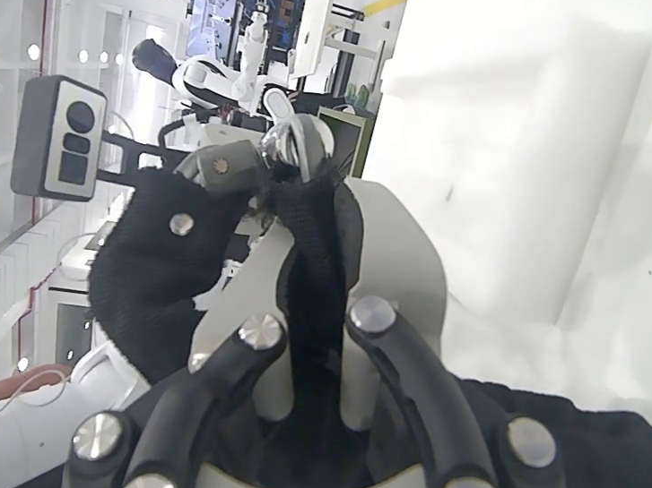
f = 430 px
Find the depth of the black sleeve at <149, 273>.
approx. 11.4 centimeters

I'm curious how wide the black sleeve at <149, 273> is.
approx. 3.0 centimeters

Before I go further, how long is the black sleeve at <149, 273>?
approx. 4.9 centimeters

